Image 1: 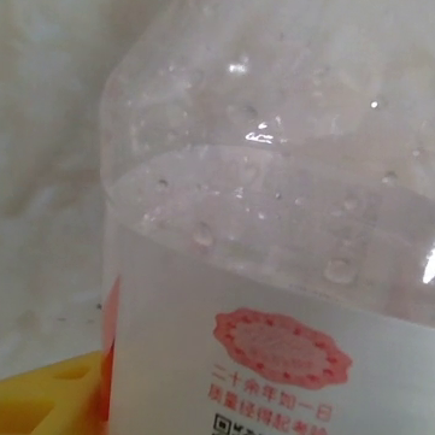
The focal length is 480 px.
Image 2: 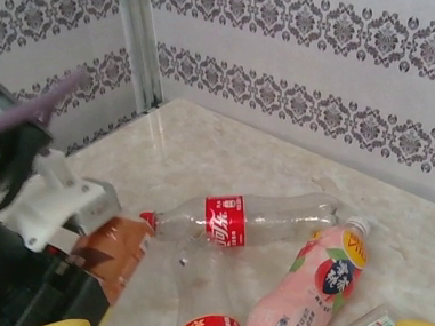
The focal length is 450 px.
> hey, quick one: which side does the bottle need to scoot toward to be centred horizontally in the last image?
left
